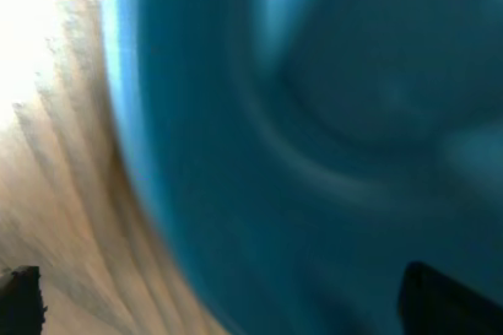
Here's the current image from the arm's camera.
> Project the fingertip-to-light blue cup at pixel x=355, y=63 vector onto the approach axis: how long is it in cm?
The fingertips would draw even with the light blue cup at pixel x=355, y=63 after a forward move of 4.6 centimetres.
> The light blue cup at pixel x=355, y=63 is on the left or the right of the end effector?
Horizontally, the light blue cup at pixel x=355, y=63 is offset from the gripper to the right.
